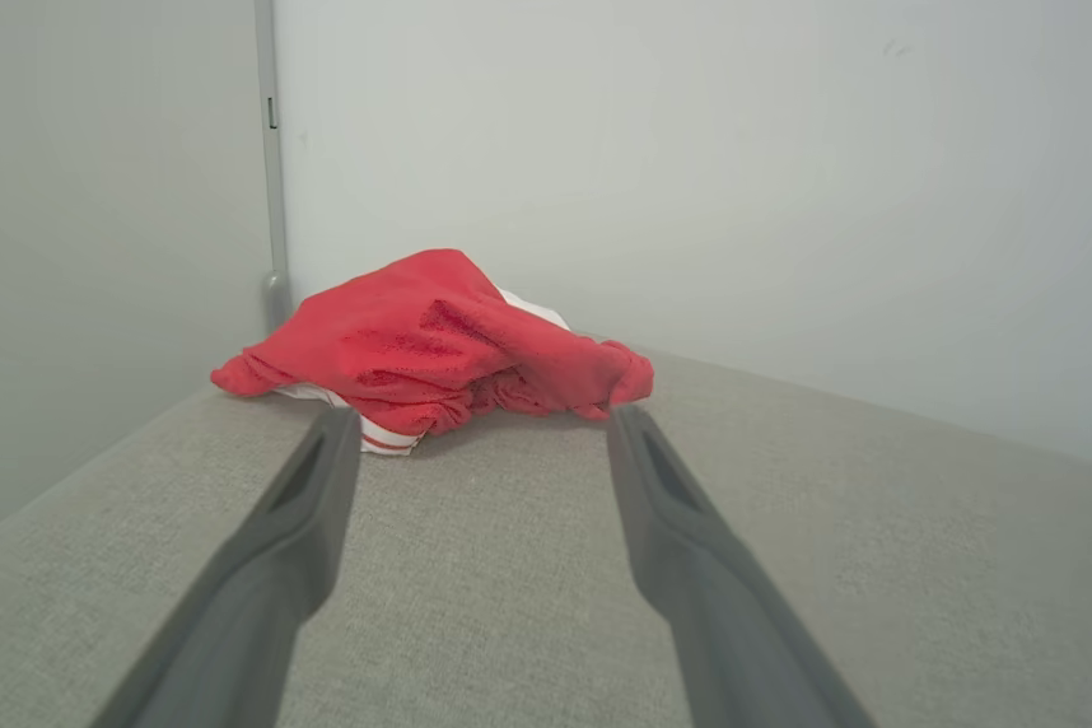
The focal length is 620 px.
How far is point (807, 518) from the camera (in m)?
0.316
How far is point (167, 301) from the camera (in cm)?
66.8
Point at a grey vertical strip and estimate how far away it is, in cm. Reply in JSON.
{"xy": [279, 285], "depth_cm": 84.3}
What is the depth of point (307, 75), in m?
0.717
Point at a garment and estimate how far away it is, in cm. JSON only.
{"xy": [409, 346], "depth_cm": 31.4}
